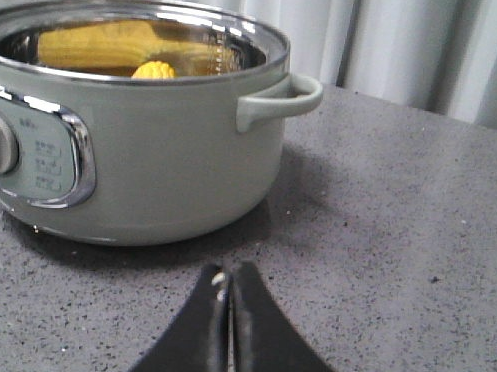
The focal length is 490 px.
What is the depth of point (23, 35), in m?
0.384
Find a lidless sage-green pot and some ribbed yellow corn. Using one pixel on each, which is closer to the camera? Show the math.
Lidless sage-green pot: at (160, 162), depth: about 29.7 cm
Ribbed yellow corn: at (152, 69), depth: about 45.2 cm
Compare the depths: 29.7 < 45.2
Closer to the camera: lidless sage-green pot
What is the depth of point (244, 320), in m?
0.087
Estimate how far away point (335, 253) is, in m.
0.370
